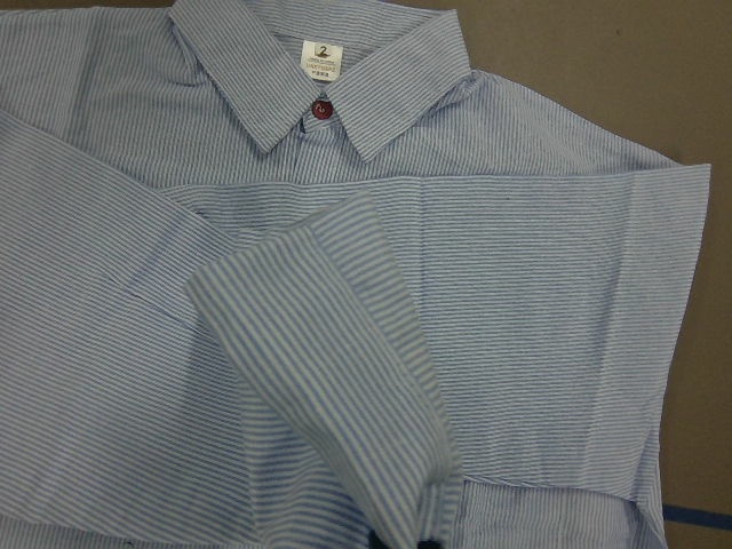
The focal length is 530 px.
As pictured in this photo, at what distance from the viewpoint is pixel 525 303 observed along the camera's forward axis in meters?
0.347

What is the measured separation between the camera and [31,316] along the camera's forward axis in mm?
300

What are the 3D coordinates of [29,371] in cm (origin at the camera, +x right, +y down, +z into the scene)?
(-18.7, 5.2, 29.5)

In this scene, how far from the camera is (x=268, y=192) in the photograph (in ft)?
1.078

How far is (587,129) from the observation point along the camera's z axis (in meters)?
0.366

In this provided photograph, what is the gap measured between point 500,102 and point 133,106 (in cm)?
23.5

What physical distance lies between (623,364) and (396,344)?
0.239 meters

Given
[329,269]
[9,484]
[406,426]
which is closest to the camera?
[406,426]

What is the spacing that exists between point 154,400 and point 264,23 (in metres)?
0.242

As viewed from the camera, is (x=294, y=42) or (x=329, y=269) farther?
(x=294, y=42)

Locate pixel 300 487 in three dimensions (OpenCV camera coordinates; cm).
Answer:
(-2.3, 7.4, 18.6)

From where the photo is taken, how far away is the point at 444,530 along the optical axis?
0.519 feet

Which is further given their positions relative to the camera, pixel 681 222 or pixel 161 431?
pixel 681 222

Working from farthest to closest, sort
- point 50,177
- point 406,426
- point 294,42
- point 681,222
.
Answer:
point 681,222, point 294,42, point 50,177, point 406,426

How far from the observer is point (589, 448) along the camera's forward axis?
1.121 feet

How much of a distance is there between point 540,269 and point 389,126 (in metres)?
0.136

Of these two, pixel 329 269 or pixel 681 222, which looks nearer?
pixel 329 269

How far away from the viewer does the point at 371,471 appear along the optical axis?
0.157 metres

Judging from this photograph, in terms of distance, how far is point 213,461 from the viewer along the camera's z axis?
301 millimetres

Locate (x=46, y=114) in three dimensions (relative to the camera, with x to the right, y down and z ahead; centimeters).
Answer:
(-19.0, -9.7, 31.4)

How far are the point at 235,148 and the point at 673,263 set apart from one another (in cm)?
30.3

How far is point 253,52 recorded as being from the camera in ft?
1.105

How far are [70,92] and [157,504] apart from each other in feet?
0.810
